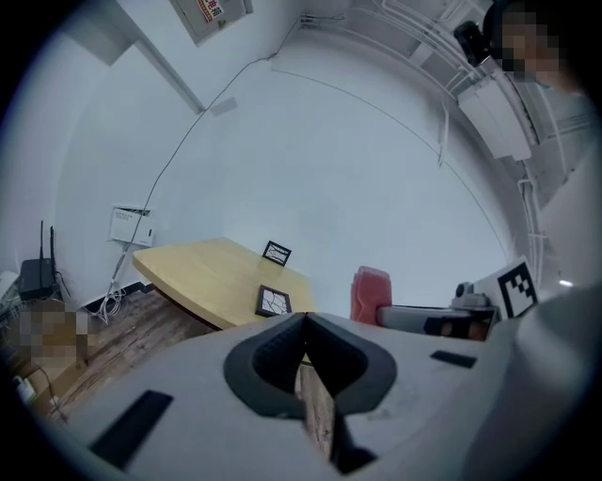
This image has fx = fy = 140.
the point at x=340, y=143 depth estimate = 80.9 cm
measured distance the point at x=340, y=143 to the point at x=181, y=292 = 108.2 cm
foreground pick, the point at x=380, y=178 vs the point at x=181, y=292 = the point at x=181, y=292
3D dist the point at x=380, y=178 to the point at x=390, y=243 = 44.3 cm
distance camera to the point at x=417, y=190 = 84.7 cm
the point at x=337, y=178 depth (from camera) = 82.9 cm
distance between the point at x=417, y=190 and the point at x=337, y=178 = 63.1 cm
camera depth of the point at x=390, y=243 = 87.2 cm
